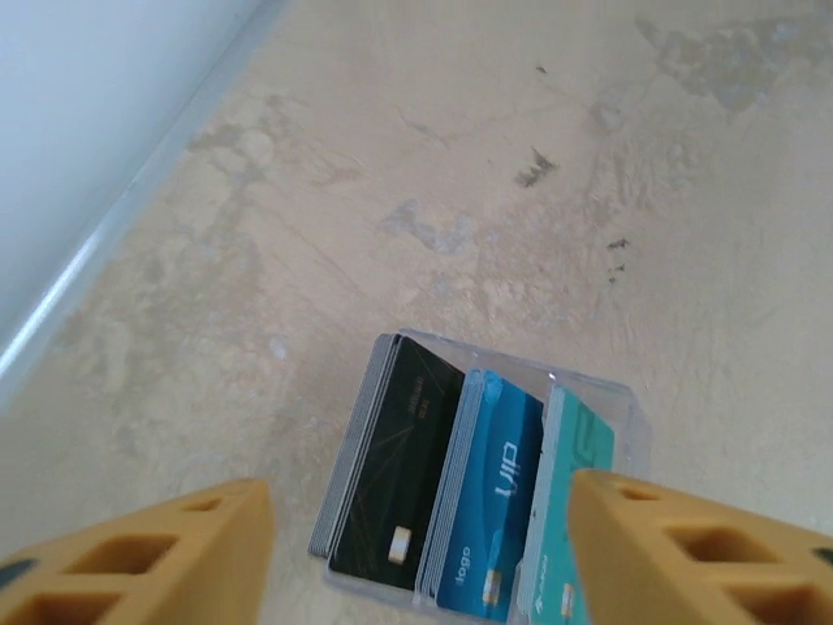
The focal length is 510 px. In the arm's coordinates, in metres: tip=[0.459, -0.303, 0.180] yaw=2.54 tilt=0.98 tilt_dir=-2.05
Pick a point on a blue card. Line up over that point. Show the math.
Blue card: pixel (484, 556)
Spot straight below the gripper: (463, 544)
Gap right in the picture ≈ 0.007 m
Gap up in the picture ≈ -0.004 m
Picture right, in the arm's axes = (cos(yaw), sin(yaw)) = (cos(2.54), sin(2.54)) = (-0.824, 0.566)
Picture up, in the arm's axes = (-sin(yaw), cos(yaw)) = (-0.566, -0.824)
Move = gap right · picture right + gap up · picture up = 0.007 · (-0.824, 0.566) + (-0.004) · (-0.566, -0.824) = (-0.004, 0.007) m
New position = tip + move = (0.459, -0.303) + (-0.004, 0.007) = (0.455, -0.296) m
Length of the move = √((-0.004)² + 0.007²) = 0.008 m
Already lined up (within 0.02 m)? 0.008 < 0.02, so yes
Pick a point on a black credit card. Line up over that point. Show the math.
Black credit card: pixel (380, 543)
Spot straight below the gripper: (463, 544)
Gap right in the picture ≈ -0.029 m
Gap up in the picture ≈ 0.000 m
Picture right, in the arm's axes = (cos(yaw), sin(yaw)) = (cos(2.54), sin(2.54)) = (-0.824, 0.566)
Picture up, in the arm's axes = (-sin(yaw), cos(yaw)) = (-0.566, -0.824)
Move = gap right · picture right + gap up · picture up = -0.029 · (-0.824, 0.566) + 0.000 · (-0.566, -0.824) = (0.024, -0.016) m
New position = tip + move = (0.459, -0.303) + (0.024, -0.016) = (0.483, -0.319) m
Length of the move = √(0.024² + (-0.016)²) = 0.029 m
Already lined up (within 0.02 m)? 0.029 ≥ 0.02, so no
